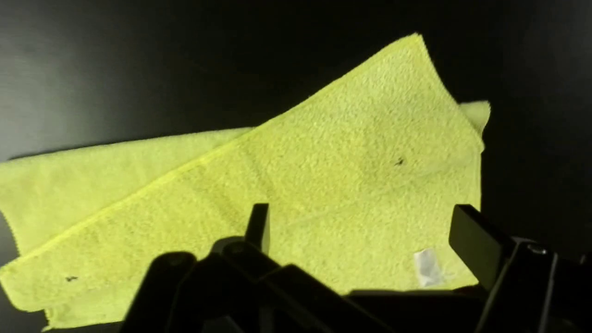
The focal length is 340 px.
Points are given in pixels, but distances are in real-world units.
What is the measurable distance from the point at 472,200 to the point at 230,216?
0.193m

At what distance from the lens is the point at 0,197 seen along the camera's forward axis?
247 mm

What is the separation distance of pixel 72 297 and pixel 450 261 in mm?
302

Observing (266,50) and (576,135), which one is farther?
(576,135)

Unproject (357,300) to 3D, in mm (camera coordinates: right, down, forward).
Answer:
(16, 35, 91)

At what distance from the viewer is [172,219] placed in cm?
25.5

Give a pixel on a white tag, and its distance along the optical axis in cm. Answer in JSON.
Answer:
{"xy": [427, 267], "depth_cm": 28.2}

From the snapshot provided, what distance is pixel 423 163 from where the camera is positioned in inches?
10.32

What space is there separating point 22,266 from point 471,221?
0.307 m

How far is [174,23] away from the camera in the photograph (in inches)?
9.18

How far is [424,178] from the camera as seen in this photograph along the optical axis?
265mm

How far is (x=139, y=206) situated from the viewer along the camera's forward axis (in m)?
0.252

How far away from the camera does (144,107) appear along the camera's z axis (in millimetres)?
246

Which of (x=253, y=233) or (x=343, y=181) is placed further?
(x=343, y=181)

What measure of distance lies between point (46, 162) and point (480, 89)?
32.8 cm

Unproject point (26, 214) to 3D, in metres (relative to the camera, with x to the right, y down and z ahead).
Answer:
(-0.200, 0.034, 0.251)

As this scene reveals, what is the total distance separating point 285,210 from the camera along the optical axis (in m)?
0.260

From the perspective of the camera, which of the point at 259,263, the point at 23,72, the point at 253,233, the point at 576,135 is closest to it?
the point at 259,263

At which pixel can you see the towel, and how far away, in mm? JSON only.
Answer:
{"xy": [342, 157], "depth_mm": 256}
